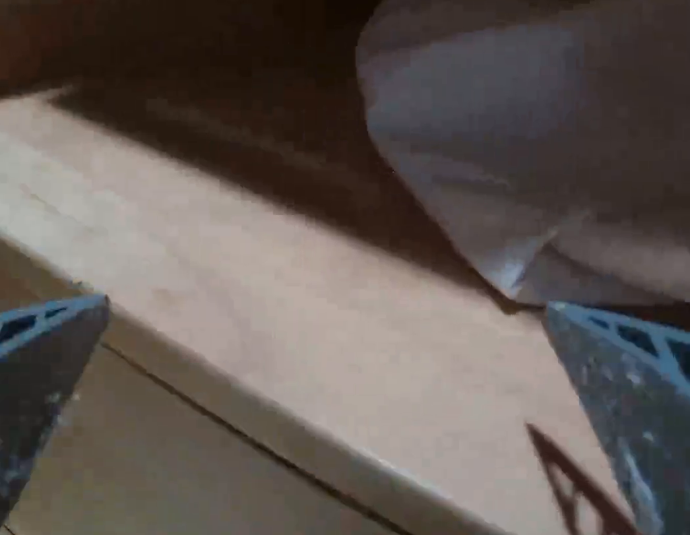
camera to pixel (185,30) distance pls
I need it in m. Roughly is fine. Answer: 0.31
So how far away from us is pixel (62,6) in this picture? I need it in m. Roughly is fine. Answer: 0.24
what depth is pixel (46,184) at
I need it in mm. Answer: 189
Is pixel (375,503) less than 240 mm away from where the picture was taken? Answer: Yes
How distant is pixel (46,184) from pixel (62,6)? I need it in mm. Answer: 101
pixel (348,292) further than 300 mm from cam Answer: No
